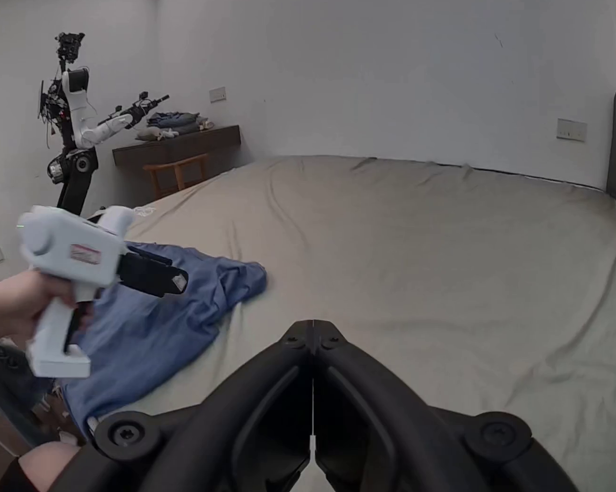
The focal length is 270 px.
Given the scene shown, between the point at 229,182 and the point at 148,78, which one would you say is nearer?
the point at 229,182

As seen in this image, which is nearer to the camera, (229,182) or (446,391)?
(446,391)

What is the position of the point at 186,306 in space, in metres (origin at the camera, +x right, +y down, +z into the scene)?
(-0.193, 0.101, 0.398)

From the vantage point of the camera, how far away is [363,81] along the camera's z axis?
1193 mm

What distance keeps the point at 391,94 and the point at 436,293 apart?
1136 mm

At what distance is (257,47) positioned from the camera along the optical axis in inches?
53.60

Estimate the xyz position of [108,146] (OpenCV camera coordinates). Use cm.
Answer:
(-164.5, -75.9, 170.5)

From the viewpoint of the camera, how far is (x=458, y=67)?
931 mm

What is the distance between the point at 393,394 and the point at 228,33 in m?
2.07

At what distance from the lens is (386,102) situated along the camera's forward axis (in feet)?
3.91

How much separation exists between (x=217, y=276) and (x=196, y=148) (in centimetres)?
131.0

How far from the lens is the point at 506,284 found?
1.320 ft

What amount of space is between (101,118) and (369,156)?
2.09 m

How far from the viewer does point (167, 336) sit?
13.91 inches

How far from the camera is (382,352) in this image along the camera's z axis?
1.098 feet

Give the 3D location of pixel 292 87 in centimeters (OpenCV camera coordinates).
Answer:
(-9.5, -92.7, 139.5)

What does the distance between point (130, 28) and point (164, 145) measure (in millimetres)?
1471

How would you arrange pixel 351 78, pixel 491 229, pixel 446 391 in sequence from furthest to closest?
pixel 351 78
pixel 491 229
pixel 446 391

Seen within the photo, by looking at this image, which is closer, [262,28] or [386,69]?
[386,69]

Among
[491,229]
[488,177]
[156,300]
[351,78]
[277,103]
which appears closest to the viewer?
[156,300]

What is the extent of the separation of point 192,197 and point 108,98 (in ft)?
5.33

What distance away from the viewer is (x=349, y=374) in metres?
0.08

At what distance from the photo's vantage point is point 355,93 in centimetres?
124.3
